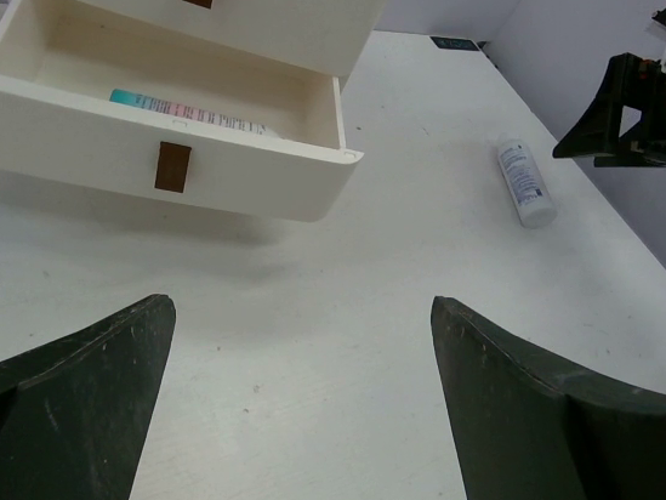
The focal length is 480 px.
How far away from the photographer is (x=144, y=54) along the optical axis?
41.8 centimetres

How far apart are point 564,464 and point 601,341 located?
1.905ft

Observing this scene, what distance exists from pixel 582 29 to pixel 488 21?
16.9 centimetres

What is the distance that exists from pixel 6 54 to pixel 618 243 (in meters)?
0.757

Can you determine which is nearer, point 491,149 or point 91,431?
point 91,431

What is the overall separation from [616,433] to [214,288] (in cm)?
38.8

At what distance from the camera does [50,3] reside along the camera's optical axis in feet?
1.188

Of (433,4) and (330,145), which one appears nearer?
(330,145)

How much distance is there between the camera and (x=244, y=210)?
0.379m

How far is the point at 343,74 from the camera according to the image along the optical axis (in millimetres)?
400

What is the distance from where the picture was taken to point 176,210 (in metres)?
0.449

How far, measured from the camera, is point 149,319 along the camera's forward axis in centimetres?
13.0

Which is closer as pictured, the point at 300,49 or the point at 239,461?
the point at 239,461

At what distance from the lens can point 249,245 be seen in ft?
1.507

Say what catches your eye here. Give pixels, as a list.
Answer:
- teal-pink tube [187,111]

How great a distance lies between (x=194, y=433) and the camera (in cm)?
34.8

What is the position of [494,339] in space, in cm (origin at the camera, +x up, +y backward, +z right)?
(-2.0, -10.6, 3.5)

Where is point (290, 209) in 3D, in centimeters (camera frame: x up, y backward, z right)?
(3.3, -38.5, -3.5)
